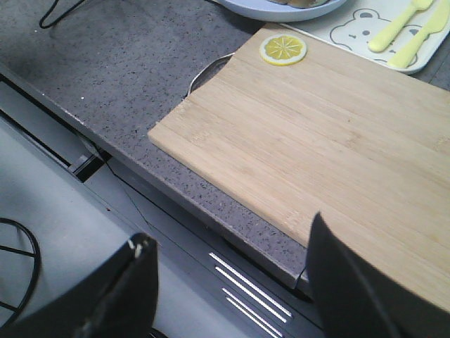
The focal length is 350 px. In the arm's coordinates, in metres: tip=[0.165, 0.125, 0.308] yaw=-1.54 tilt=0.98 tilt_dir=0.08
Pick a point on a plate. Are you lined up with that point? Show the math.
Plate: pixel (260, 12)
Going straight down, the gripper lands: below the picture
Gap right in the picture: about 0.036 m
Gap up in the picture: about 0.377 m
Picture right, in the arm's axes = (cos(yaw), sin(yaw)) = (cos(-1.54), sin(-1.54)) = (0.031, -1.000)
Picture up, in the arm's axes = (-sin(yaw), cos(yaw)) = (1.000, 0.031)
Move = gap right * picture right + gap up * picture up = 0.036 * (0.031, -1.000) + 0.377 * (1.000, 0.031) = (0.378, -0.024) m
Goal = tip + move = (0.165, 0.125) + (0.378, -0.024) = (0.543, 0.101) m
Distance to move = sqrt(0.378^2 + (-0.024)^2) = 0.379 m
Lined up (within 0.02 m)? 0.379 >= 0.02, so no
